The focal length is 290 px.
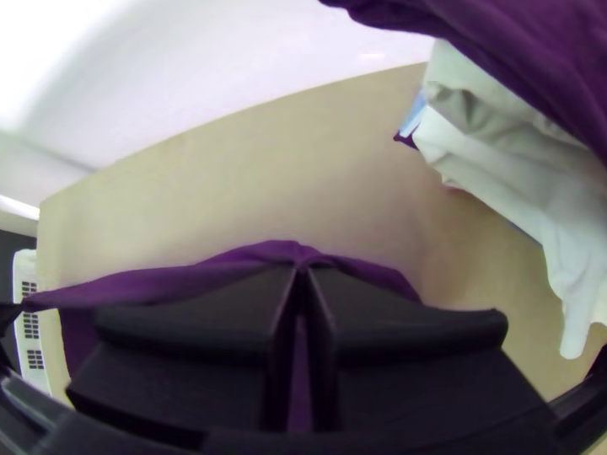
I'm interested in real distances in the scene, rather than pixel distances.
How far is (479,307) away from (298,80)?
358 mm

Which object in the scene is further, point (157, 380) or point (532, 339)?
point (532, 339)

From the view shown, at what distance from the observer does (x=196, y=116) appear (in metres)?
0.445

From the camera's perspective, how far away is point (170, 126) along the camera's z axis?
463mm

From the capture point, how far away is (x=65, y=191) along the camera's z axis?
46.5cm

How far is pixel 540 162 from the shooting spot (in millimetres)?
98

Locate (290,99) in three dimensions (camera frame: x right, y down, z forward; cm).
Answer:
(-1.4, -13.1, 27.5)

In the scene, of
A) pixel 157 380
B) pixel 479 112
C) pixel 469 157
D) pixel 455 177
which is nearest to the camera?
pixel 157 380

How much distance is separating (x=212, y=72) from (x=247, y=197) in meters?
0.212

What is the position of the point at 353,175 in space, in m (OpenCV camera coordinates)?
(0.043, -0.044, 0.241)

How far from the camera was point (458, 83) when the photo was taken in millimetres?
82

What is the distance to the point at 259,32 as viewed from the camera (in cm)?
28.8

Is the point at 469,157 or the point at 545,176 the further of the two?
the point at 469,157

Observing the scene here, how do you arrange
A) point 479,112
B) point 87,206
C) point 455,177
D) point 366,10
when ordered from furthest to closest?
point 87,206 > point 455,177 > point 479,112 > point 366,10

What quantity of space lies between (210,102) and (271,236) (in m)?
0.280

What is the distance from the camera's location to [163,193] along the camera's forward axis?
326 mm

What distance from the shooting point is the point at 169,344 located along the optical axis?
38mm

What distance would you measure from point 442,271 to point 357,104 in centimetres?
16.5

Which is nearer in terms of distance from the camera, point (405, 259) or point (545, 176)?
point (545, 176)

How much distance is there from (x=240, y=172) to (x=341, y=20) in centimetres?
21.5

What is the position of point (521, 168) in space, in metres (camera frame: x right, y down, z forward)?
(0.106, -0.025, 0.109)

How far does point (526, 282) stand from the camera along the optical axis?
0.175 metres

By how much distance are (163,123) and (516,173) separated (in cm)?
51.5
